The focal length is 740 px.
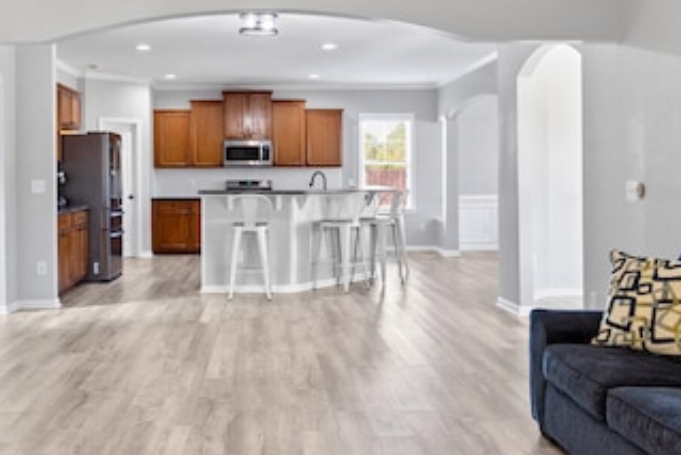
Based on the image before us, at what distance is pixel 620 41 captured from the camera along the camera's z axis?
4.81 meters

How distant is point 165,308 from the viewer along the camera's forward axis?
6.54 metres

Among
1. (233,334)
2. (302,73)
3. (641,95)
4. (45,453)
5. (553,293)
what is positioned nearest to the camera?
(45,453)

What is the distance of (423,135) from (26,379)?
7.91 metres

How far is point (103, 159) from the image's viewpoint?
778 centimetres

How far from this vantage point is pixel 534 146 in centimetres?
673

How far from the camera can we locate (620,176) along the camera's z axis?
490 centimetres

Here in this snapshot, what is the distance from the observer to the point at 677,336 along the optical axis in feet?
10.5

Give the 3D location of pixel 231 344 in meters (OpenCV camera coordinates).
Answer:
(-0.78, 0.82, 5.24)

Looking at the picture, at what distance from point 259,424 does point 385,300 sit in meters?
3.58

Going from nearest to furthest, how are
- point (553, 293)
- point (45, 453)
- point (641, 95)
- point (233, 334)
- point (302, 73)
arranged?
point (45, 453), point (641, 95), point (233, 334), point (553, 293), point (302, 73)

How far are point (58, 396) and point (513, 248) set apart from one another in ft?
13.0

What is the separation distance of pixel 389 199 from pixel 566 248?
2229 mm

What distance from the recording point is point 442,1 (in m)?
4.65

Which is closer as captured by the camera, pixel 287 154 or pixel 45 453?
pixel 45 453

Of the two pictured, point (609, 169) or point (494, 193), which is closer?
point (609, 169)

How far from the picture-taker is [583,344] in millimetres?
3469

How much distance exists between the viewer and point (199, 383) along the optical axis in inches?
169

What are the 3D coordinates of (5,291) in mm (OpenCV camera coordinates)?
(-2887, 554, 6150)

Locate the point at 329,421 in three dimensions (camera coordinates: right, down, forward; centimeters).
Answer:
(-7, 94, 371)

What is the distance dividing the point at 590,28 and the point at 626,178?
37.7 inches

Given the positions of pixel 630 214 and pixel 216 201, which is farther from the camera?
pixel 216 201

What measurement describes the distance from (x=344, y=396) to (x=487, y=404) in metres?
0.74
